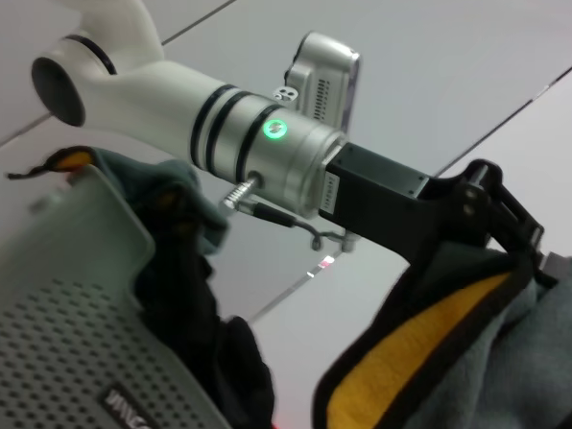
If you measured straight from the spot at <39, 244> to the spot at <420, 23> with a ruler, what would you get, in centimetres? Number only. 59.6
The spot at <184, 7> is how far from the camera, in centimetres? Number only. 66.0
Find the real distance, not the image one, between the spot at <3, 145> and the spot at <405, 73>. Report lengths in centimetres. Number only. 52.4
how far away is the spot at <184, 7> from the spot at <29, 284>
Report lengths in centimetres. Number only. 37.0
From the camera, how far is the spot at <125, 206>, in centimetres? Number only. 45.1
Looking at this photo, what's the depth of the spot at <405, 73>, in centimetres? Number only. 82.3
